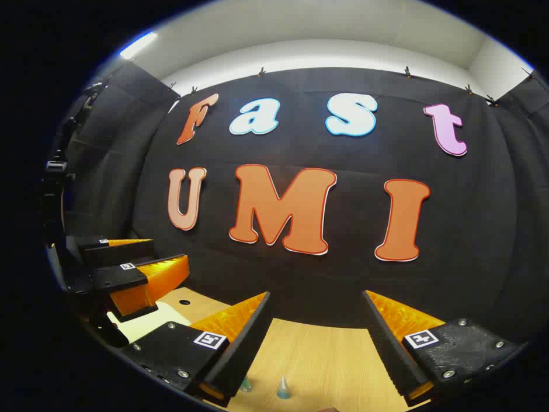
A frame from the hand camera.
Q: Could you estimate how far point [218, 135] is from the camera? Give it in meters.
A: around 0.745 m
Q: Could you estimate how far point [246, 128] is from the camera? Give it in meters.
A: around 0.699 m
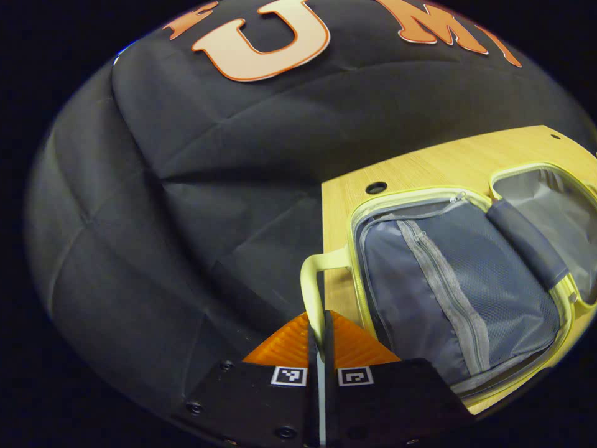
Q: Could you estimate how far the table at [420, 165] is from the camera? Give it in meters.
A: around 0.465 m
Q: Could you estimate how far the suitcase at [469, 274] is from the camera? Give it in meters.
A: around 0.158 m
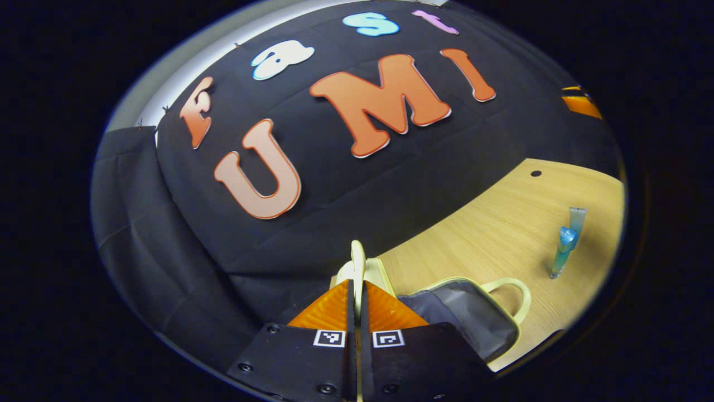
Q: Could you estimate how far the wooden table at [491, 223] is from the camera? Give it in meters.
A: around 0.493 m
Q: Could you estimate how far point [447, 264] is from the camera? Give it in meters.
A: around 0.475 m
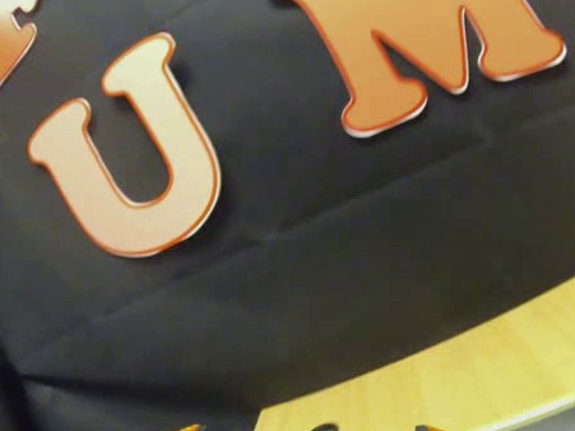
Q: Could you estimate how far point [463, 278] is from the camera? Give it in meters.
A: around 0.614 m
Q: Could you estimate how far point [54, 287] is from the camera? Give it in meters.
A: around 0.674 m
